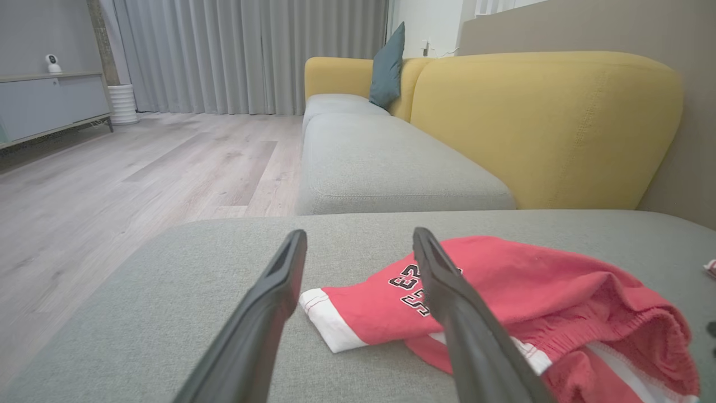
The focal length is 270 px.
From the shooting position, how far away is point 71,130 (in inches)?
91.75

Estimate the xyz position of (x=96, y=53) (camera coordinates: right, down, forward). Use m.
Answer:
(-2.432, -1.493, 2.391)

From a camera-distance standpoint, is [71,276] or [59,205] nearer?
[71,276]

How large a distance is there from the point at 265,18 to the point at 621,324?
152.67 inches

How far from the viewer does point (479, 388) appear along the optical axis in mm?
55

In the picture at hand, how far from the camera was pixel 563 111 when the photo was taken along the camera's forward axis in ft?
2.024

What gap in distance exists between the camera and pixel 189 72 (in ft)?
10.396

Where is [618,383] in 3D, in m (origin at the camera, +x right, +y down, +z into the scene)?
(0.200, 0.130, 0.196)

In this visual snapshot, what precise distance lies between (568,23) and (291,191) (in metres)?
1.327

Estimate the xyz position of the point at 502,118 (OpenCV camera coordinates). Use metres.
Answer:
(0.438, -0.288, 0.819)

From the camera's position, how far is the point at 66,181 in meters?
1.399

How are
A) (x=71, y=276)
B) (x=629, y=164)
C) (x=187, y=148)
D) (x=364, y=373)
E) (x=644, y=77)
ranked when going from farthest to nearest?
(x=187, y=148) → (x=71, y=276) → (x=629, y=164) → (x=644, y=77) → (x=364, y=373)

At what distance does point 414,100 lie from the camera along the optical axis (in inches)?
61.38

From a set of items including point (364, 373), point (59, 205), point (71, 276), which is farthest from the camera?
point (59, 205)

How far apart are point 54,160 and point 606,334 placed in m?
2.638

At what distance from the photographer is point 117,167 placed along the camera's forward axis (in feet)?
5.304

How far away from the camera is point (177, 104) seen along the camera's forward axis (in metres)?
3.309

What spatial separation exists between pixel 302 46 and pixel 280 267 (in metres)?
3.809

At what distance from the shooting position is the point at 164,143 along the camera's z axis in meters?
2.134

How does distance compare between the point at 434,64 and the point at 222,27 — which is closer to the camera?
the point at 434,64

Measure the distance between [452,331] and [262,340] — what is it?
0.048m

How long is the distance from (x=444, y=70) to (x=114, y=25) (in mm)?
3715
